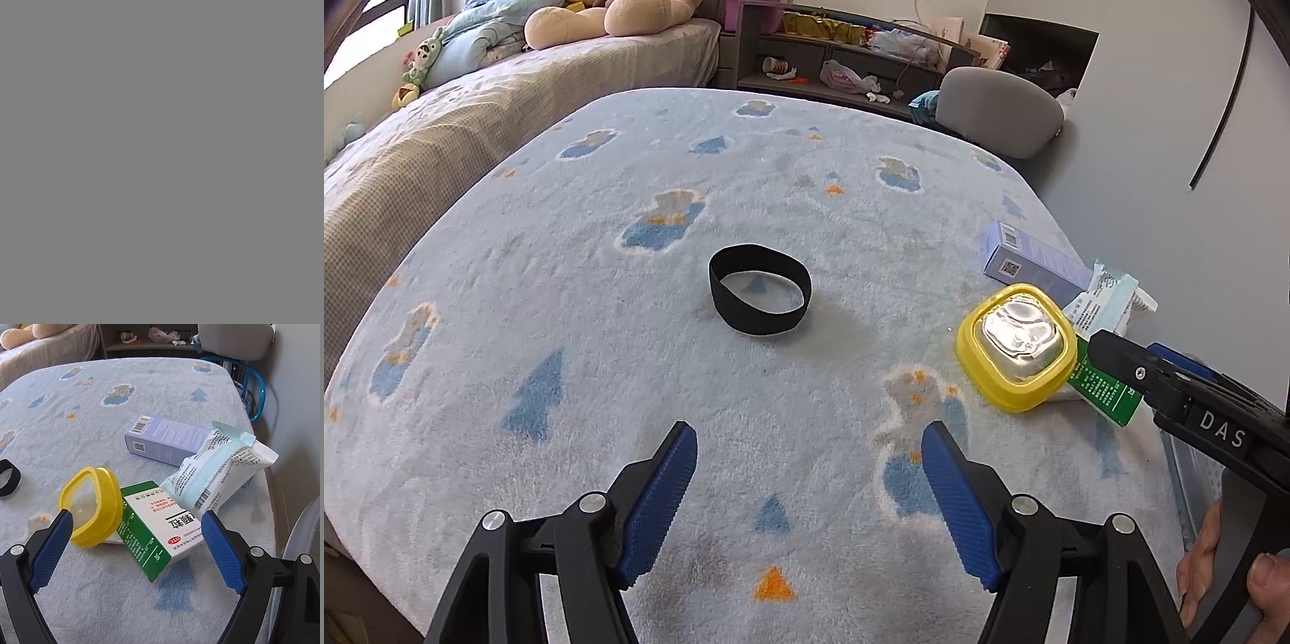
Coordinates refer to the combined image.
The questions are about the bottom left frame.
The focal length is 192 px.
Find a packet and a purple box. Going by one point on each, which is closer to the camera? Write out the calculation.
Packet: pixel (218, 474), depth ~ 15.1 cm
Purple box: pixel (165, 440), depth ~ 20.6 cm
Compare the depths: 15.1 < 20.6
Closer: packet
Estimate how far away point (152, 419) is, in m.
0.23
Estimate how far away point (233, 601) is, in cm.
11.4
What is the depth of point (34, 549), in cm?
7.2
